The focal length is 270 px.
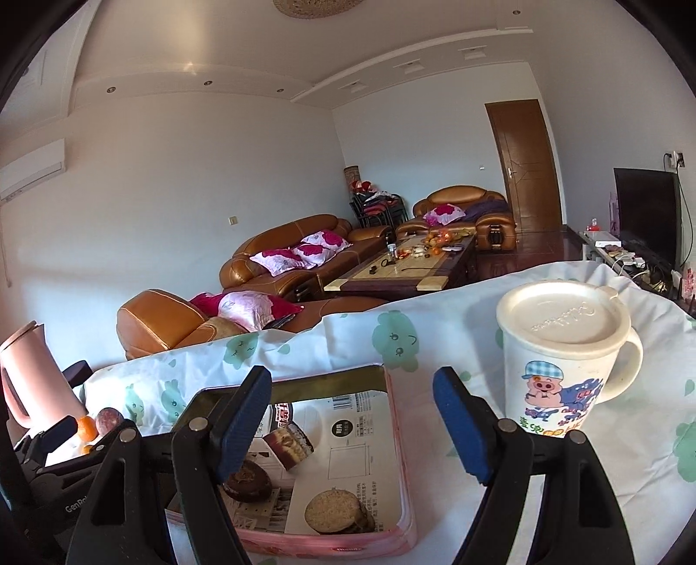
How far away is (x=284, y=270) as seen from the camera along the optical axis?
7.640 ft

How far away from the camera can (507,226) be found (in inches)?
104.05

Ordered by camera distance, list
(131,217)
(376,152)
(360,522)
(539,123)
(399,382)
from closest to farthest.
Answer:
(360,522) → (399,382) → (131,217) → (539,123) → (376,152)

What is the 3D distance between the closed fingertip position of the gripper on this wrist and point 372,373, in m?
0.105

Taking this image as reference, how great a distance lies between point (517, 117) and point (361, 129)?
2609mm

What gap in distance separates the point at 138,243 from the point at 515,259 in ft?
12.690

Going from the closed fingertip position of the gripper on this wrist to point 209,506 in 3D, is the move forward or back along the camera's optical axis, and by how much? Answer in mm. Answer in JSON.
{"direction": "back", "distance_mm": 89}

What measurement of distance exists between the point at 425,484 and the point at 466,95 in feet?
15.056

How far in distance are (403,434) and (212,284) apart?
2.703m

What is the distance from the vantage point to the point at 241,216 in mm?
2732

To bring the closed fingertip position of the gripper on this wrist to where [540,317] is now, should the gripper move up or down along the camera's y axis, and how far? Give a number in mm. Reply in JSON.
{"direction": "up", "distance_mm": 25}

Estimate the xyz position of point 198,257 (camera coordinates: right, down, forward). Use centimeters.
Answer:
(-151.5, -41.2, 232.0)

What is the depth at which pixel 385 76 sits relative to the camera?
294.3cm

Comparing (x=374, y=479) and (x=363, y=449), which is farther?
(x=363, y=449)

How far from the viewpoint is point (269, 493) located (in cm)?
15.6

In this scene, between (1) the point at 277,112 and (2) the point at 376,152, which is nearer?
(1) the point at 277,112

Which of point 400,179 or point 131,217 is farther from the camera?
point 400,179

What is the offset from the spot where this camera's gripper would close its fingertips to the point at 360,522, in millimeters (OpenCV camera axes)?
(4, 87, -19)

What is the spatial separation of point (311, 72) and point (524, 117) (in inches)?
123.17

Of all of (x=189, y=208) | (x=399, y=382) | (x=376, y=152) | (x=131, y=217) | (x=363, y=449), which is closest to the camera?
(x=363, y=449)

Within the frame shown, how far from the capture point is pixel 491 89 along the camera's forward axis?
2.667m

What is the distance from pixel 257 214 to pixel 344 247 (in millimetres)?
1119

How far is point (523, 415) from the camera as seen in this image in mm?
141

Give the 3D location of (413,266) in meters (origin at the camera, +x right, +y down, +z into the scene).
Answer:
(0.395, -0.209, 1.665)

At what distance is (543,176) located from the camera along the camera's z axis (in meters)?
2.923

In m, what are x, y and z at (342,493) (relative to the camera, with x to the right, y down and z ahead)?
(-0.005, 0.115, 0.128)

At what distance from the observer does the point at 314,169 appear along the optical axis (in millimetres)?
3725
